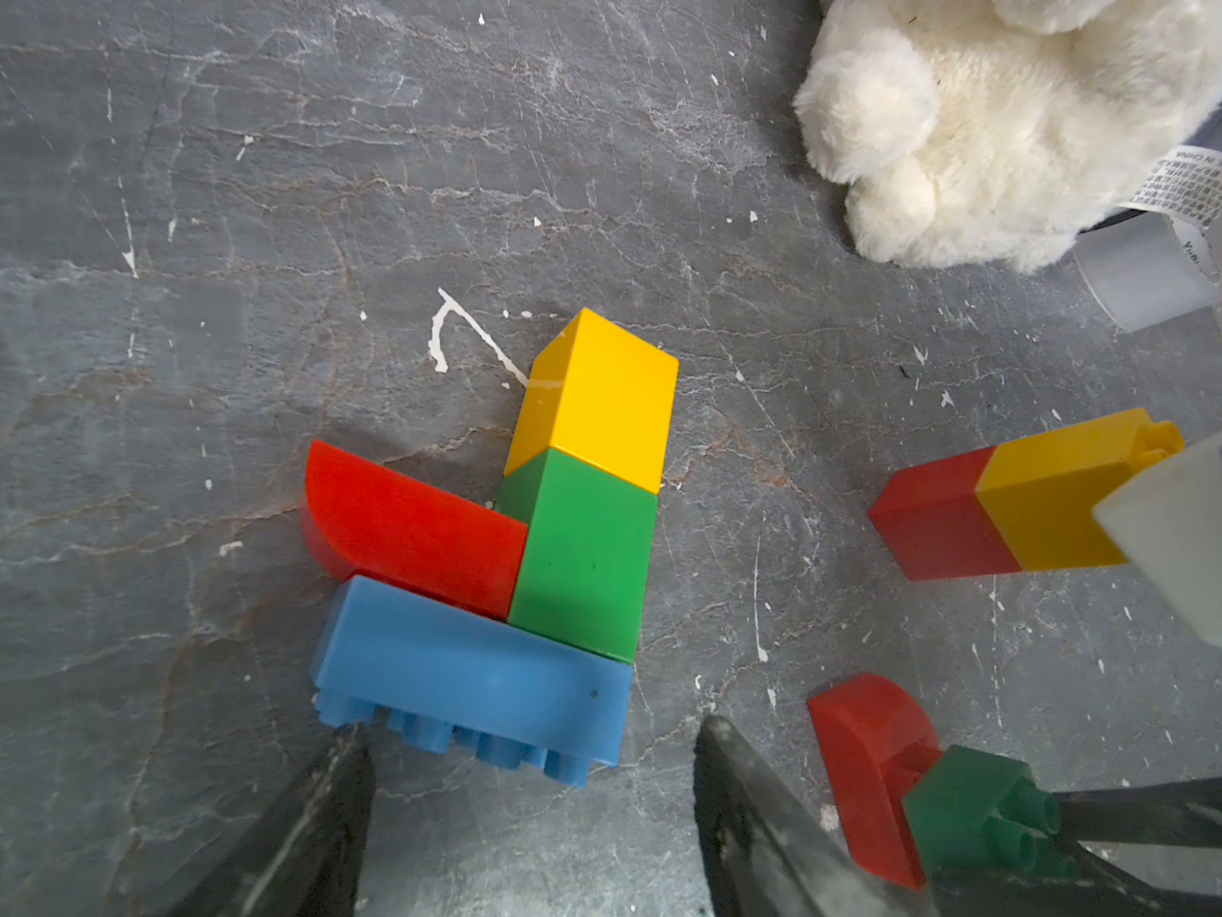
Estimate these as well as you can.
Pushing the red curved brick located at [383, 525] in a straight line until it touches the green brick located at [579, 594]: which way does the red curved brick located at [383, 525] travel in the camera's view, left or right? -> Right
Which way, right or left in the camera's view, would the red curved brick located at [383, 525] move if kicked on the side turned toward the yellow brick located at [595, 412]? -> Left
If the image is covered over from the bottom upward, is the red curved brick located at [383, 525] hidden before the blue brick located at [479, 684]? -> No
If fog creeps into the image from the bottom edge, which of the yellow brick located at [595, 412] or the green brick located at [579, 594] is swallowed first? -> The green brick
